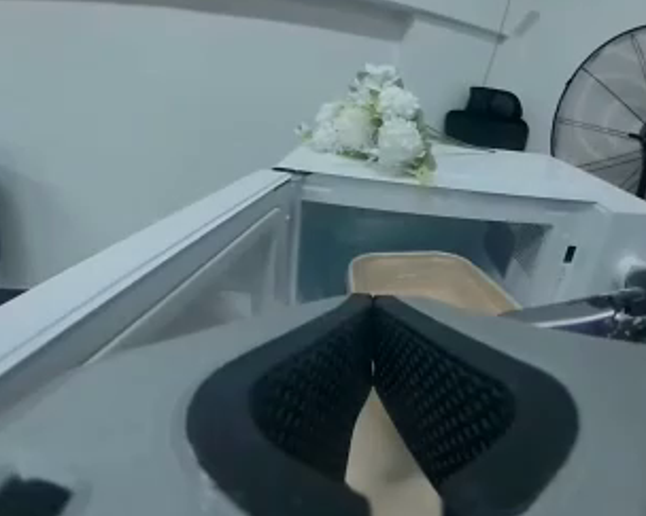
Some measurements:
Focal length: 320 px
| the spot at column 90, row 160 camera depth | 113.4 centimetres |
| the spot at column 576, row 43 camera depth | 103.6 centimetres |
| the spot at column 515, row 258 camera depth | 40.5 centimetres |
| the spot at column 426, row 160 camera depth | 29.6 centimetres |
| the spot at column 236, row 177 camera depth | 137.6 centimetres |
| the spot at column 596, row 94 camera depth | 70.9 centimetres |
